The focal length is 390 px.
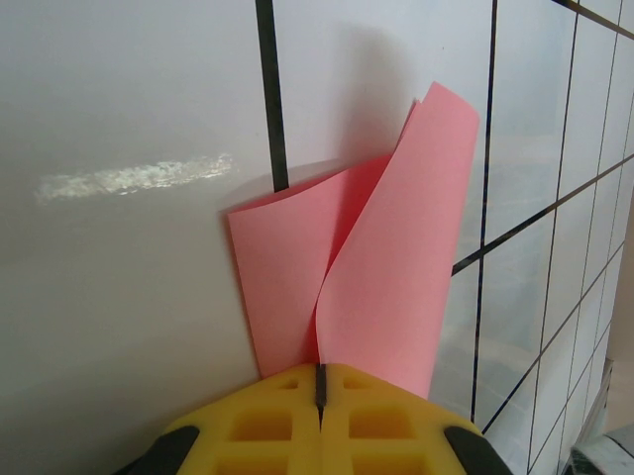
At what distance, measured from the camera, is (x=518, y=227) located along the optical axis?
18.4 centimetres

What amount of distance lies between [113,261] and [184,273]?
12mm

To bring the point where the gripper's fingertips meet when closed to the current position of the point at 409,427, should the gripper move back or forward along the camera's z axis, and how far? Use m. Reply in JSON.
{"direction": "back", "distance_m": 0.028}

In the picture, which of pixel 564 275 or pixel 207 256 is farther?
pixel 564 275

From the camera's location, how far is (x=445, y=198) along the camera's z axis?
0.104 m

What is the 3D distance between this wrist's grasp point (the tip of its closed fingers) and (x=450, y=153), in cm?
6.6

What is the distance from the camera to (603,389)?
0.525m

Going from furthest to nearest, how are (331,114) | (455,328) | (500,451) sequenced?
1. (500,451)
2. (455,328)
3. (331,114)

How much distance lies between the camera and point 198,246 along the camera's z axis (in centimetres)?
6.9

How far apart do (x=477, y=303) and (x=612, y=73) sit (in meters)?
0.225

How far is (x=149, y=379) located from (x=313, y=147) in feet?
0.180

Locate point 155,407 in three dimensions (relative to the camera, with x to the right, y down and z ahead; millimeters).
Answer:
(-28, 29, 68)

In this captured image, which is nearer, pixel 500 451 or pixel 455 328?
pixel 455 328

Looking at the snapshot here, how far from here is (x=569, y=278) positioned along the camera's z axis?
277 mm

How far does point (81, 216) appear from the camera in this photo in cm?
5.5

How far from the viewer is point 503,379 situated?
206mm

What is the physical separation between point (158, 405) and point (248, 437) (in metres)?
0.017

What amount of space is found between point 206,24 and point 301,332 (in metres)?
0.062

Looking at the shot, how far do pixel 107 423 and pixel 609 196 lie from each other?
1.328 ft

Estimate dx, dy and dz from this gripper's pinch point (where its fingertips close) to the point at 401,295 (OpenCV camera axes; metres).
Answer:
(0.021, -0.020, 0.008)

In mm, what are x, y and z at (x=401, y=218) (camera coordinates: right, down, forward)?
(21, -5, 97)

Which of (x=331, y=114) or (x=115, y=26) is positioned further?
(x=331, y=114)

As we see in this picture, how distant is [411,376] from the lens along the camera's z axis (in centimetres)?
11.2

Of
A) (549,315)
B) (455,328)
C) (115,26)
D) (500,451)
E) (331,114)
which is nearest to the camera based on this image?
(115,26)

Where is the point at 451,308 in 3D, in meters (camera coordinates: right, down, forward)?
(0.051, 0.026, 0.146)

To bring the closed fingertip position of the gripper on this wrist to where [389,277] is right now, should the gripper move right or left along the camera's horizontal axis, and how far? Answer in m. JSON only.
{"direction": "right", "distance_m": 0.017}

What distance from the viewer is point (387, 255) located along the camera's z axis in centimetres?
9.7
